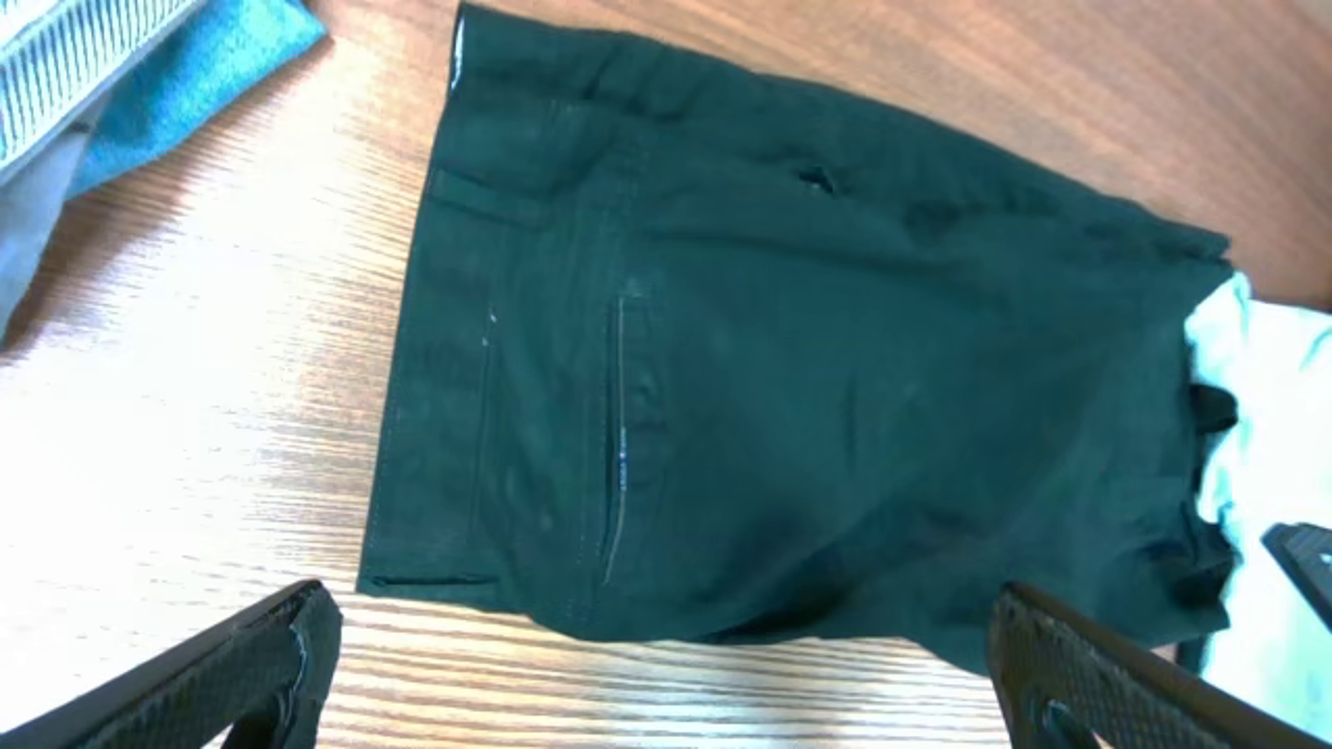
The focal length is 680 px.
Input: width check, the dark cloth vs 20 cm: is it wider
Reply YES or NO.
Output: YES
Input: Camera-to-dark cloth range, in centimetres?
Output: 32.4 cm
